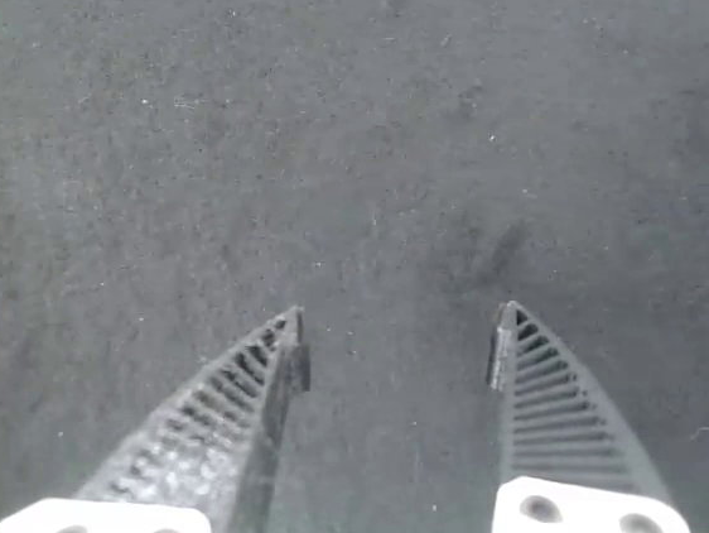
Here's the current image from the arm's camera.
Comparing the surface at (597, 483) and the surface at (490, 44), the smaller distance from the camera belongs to the surface at (597, 483).
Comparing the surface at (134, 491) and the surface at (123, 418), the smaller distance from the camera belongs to the surface at (134, 491).
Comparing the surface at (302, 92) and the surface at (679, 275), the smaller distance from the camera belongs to the surface at (679, 275).
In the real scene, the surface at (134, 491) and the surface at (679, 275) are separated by 153 millimetres, point to point.
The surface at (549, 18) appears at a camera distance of 190 millimetres.
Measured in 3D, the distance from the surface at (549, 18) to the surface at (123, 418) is 189 millimetres.
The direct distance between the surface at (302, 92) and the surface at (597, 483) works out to 155 millimetres.
